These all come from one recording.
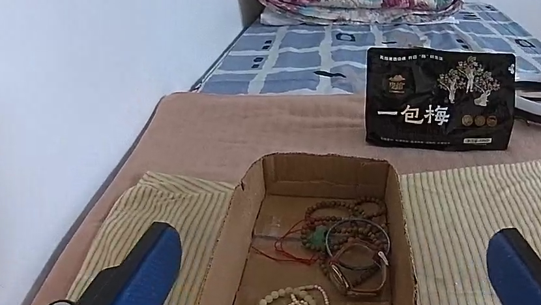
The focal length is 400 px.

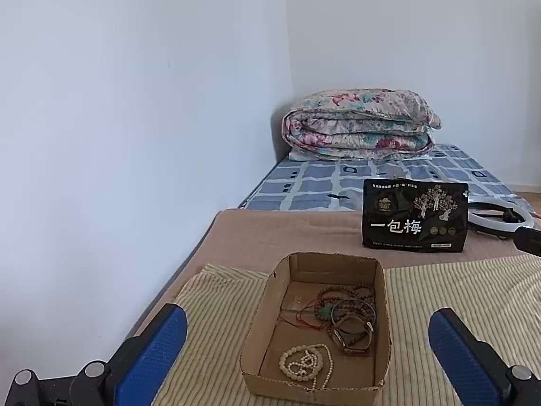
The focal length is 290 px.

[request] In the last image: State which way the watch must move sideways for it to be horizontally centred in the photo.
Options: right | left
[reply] left
